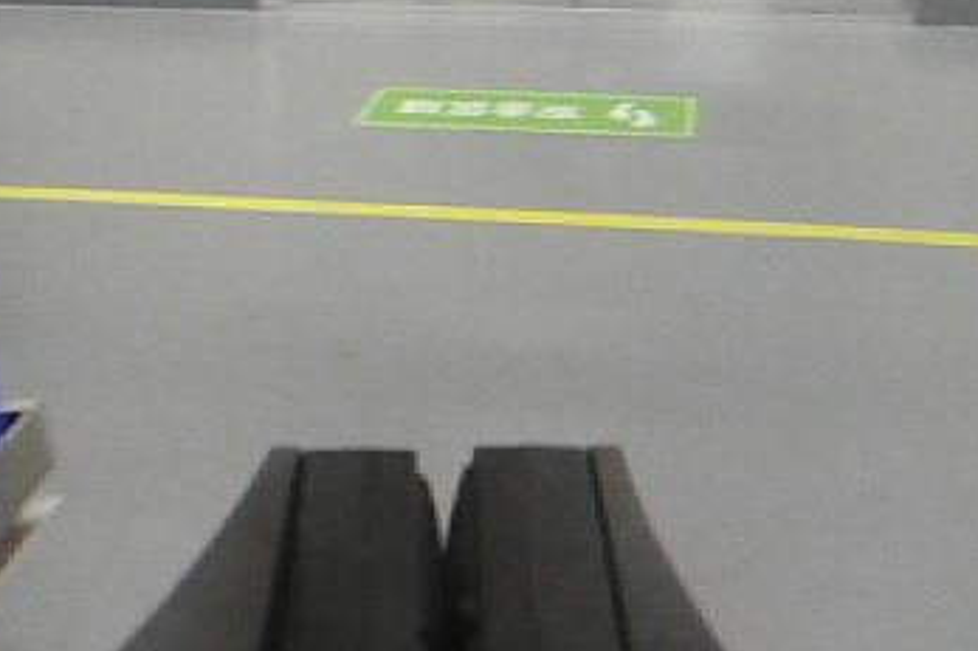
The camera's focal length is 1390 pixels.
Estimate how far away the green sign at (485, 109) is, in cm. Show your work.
Actual size ≈ 74.0 cm
Edge pixels: (368, 105), (694, 118)
Size in pixels = √((694 - 368)² + (118 - 105)²) = 326 px
Depth = focal length · actual size / size in pixels = 1390 · 74.0 / 326 = 315.5 cm
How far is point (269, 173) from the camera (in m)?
2.839
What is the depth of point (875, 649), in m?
1.441
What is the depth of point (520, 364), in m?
2.040
